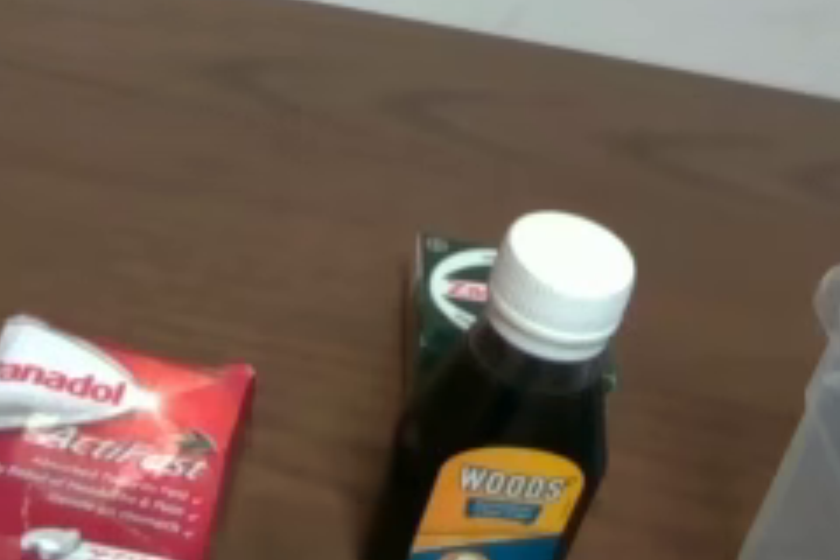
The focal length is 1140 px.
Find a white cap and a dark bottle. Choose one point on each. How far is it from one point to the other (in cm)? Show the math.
White cap: at (561, 274), depth ≈ 24.5 cm
Dark bottle: at (502, 432), depth ≈ 25.9 cm
Difference across the image ≈ 3.9 cm
Depth difference = 25.9 - 24.5 = 1.4 cm
Distance = sqrt(difference across the image^2 + depth difference^2) = sqrt(3.9^2 + 1.4^2) = 4.1 cm
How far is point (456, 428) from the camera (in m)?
0.263
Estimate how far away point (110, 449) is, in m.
0.271
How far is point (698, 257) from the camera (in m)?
0.474
